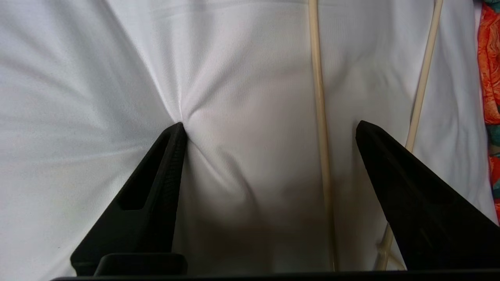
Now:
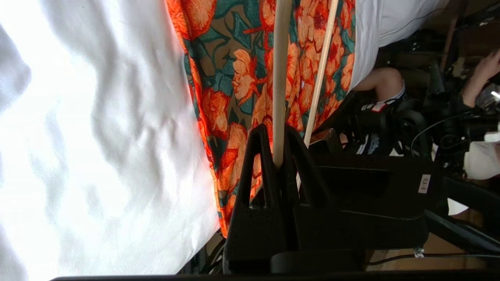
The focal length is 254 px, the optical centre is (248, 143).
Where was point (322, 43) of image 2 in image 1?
out of view
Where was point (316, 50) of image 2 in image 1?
out of view
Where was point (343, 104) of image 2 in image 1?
out of view
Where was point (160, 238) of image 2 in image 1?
out of view
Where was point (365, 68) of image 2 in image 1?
out of view
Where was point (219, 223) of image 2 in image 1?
out of view
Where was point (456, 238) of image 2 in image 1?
out of view
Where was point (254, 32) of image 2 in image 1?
out of view
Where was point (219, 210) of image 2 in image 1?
out of view
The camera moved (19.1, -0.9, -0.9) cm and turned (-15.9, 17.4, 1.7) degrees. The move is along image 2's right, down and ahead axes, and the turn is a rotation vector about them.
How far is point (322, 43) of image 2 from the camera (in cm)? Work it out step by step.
Same point in image 1: out of view, so can't triangulate
Depth ≈ 48.7 cm
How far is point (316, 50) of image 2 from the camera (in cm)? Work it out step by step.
Same point in image 1: out of view, so can't triangulate
Depth ≈ 48.0 cm
